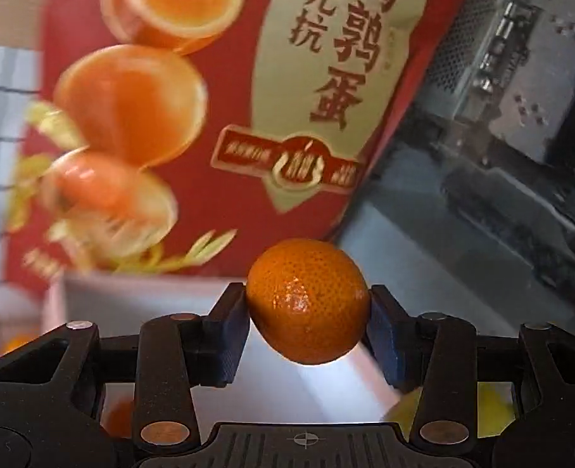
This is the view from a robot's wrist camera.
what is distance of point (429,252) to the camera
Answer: Maybe 36.6 cm.
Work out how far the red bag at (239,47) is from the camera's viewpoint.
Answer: It's about 25.4 cm away.
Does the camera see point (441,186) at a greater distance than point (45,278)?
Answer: yep
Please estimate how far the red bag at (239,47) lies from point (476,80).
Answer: Roughly 20.7 cm in a straight line.
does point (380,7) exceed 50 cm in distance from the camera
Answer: nope
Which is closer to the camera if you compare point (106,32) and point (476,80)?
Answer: The closer one is point (106,32).
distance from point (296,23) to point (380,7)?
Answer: It comes to 6.6 cm.
